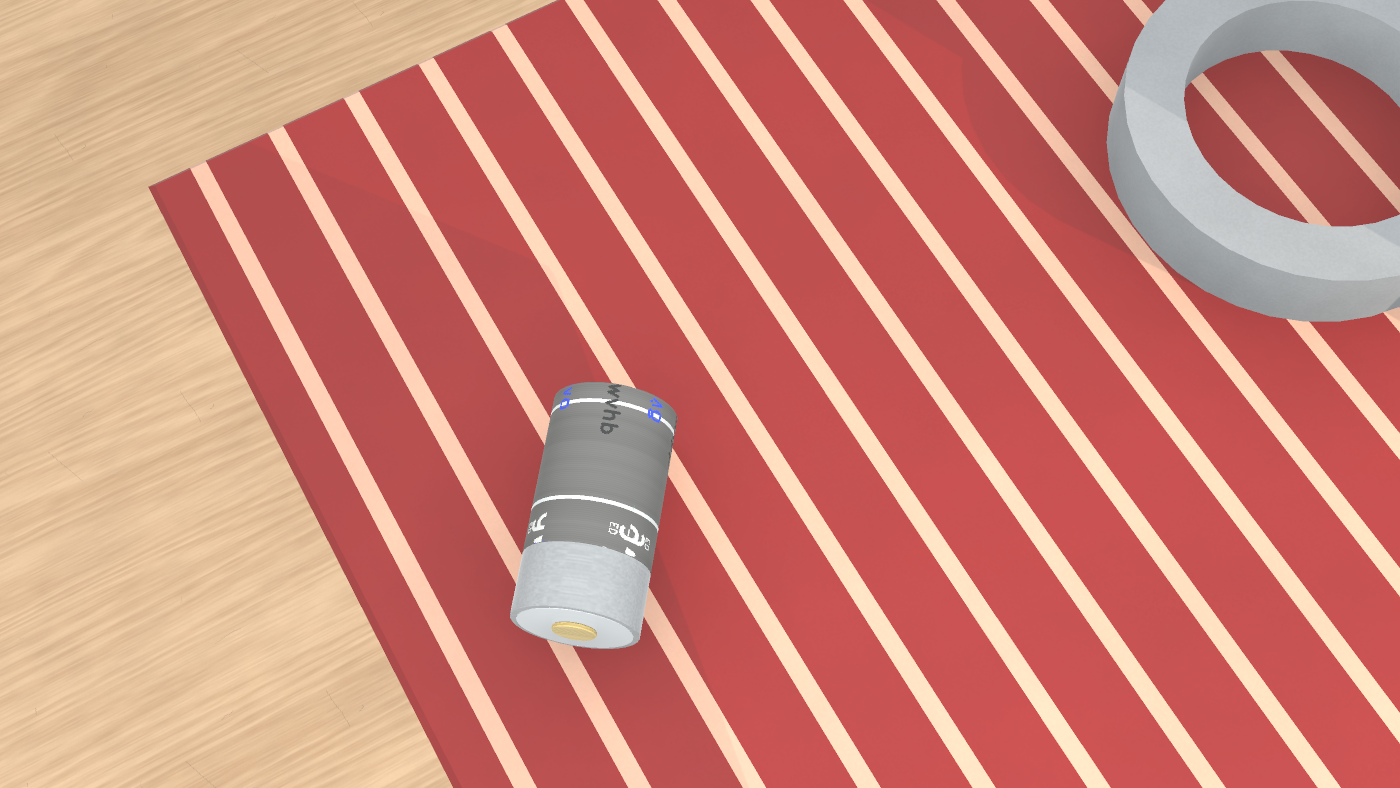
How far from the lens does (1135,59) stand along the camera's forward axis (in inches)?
19.48

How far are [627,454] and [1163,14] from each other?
20.8 centimetres

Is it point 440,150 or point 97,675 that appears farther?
point 97,675

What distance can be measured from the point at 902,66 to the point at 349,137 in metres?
0.167

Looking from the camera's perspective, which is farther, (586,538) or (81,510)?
(81,510)

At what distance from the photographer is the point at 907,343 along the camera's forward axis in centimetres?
48.4

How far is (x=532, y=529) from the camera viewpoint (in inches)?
17.10

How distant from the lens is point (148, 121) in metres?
1.357

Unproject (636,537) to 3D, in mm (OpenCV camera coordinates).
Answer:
(-16, 36, 431)

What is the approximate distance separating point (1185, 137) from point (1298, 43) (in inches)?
2.65

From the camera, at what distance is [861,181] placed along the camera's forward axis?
506mm

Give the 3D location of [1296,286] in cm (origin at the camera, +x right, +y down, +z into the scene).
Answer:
(16.2, -2.9, 47.0)

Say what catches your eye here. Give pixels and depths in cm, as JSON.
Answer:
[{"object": "battery", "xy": [595, 516], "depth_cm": 42.7}]

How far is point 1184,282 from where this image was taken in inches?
19.35

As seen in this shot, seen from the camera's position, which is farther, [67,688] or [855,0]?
[67,688]

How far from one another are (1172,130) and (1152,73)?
0.064 ft

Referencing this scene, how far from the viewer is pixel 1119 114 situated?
19.49 inches

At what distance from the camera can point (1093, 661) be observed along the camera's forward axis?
445 millimetres
